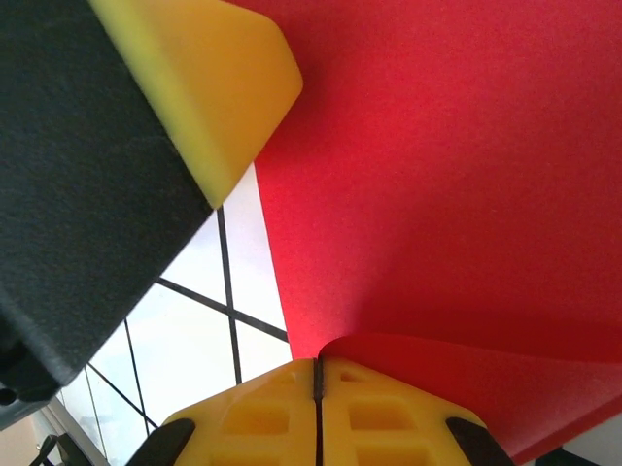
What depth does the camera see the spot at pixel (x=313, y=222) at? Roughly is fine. 101 mm
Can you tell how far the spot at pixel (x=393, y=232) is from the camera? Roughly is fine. 86 mm
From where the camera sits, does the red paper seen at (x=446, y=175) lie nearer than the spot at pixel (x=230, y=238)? Yep
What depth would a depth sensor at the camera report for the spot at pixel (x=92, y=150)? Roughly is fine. 51 mm
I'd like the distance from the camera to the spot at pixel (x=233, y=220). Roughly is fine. 125 mm
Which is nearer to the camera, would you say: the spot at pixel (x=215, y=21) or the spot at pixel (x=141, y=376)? The spot at pixel (x=215, y=21)
